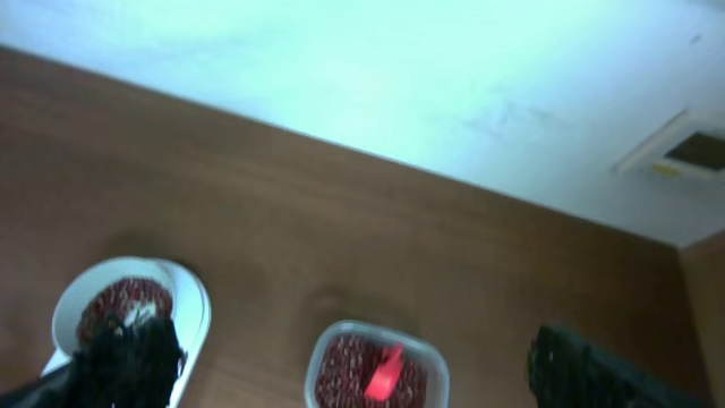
Prompt: hmm, the white bowl @ (114, 270)... left of my hand or right?
Response: left

Prompt: Report the depth value at the white bowl @ (114, 270). (Unit: cm) Digits only.
Response: 43.3

